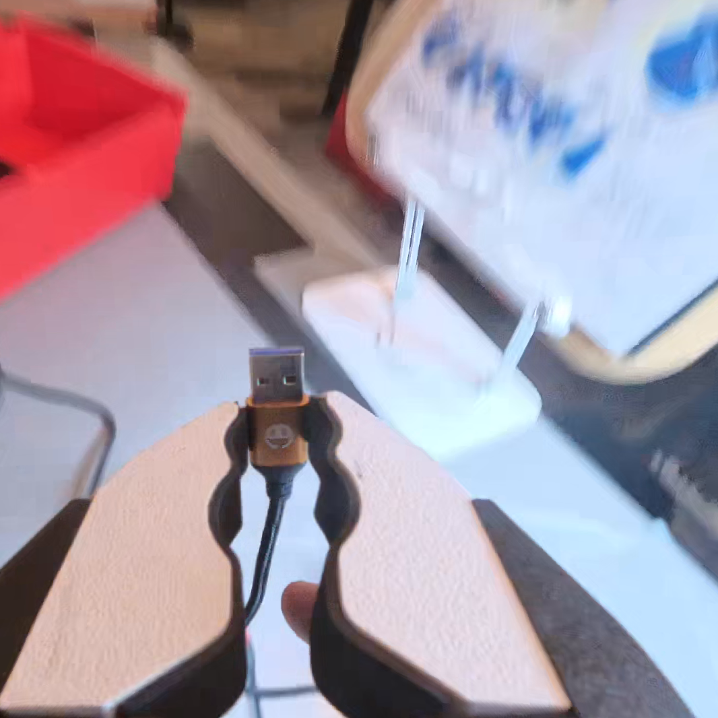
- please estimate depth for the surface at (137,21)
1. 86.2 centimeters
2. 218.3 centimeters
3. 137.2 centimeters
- 1.
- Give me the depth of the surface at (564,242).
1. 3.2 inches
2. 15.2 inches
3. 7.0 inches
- 2.
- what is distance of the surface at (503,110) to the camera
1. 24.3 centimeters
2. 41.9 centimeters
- 2.
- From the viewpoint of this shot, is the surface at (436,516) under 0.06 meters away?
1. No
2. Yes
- 1.
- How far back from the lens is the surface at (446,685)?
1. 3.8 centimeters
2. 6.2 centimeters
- 2.
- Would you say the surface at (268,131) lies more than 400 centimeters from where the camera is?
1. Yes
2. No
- 2.
